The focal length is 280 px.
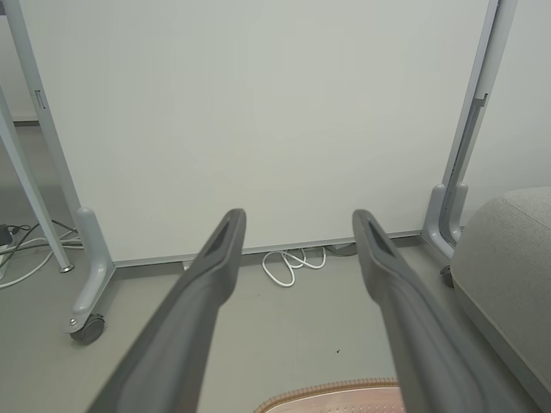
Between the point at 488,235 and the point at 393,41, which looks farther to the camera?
the point at 393,41

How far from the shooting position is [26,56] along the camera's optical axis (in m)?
0.555

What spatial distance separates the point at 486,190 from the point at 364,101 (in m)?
0.537

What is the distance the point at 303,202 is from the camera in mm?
775

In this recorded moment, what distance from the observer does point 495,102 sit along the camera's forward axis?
686 mm

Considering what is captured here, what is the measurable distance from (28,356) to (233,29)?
827 millimetres

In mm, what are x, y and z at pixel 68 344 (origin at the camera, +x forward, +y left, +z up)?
(678, 465, -312)

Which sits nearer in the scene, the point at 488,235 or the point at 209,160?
the point at 488,235

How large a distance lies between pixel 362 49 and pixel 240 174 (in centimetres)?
40.8

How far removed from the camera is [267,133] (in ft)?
2.210

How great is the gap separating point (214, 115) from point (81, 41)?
27.5 centimetres

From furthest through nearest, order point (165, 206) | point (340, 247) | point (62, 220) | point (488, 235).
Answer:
point (62, 220) → point (340, 247) → point (165, 206) → point (488, 235)

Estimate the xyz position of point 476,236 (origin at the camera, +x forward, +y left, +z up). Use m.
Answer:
(0.559, -0.432, -0.065)

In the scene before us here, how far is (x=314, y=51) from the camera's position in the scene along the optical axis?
59.5 centimetres

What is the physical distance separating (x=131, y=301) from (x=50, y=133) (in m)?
0.443

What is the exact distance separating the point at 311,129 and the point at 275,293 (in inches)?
17.59

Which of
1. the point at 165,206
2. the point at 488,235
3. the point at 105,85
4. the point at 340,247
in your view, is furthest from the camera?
the point at 340,247

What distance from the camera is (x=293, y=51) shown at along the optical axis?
591 mm

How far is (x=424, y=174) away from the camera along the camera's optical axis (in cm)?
77.5

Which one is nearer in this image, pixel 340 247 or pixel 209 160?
pixel 209 160

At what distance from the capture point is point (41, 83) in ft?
1.906

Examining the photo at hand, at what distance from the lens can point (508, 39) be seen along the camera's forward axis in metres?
0.607

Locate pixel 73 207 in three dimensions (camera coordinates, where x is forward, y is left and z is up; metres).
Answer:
(0.717, 0.479, -0.003)
